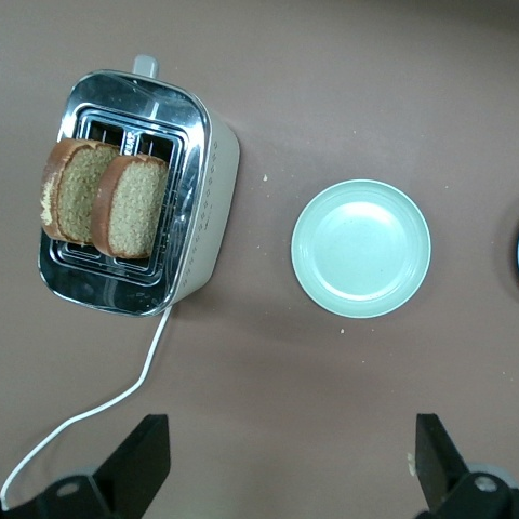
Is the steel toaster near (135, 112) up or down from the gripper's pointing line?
up

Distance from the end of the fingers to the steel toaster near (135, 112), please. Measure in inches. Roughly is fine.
15 in

